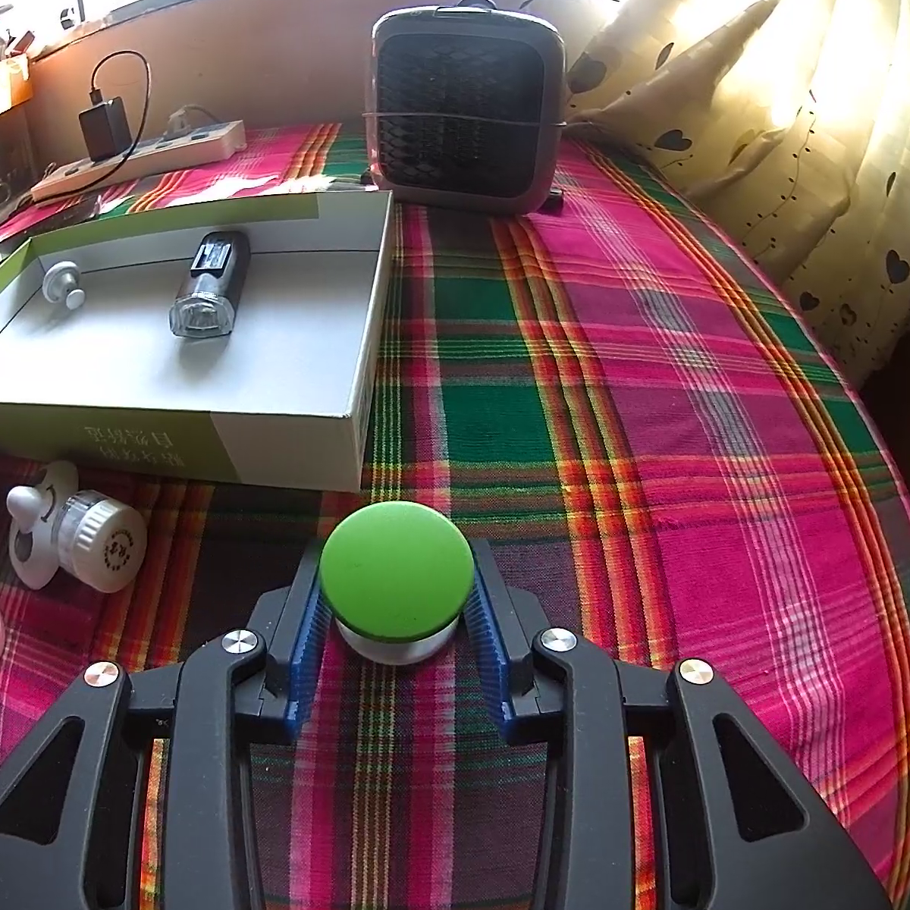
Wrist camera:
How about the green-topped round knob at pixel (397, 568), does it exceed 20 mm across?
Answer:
Yes.
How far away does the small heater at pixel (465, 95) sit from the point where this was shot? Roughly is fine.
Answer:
205 mm.
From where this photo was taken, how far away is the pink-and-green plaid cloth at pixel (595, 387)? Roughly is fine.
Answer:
172 mm.
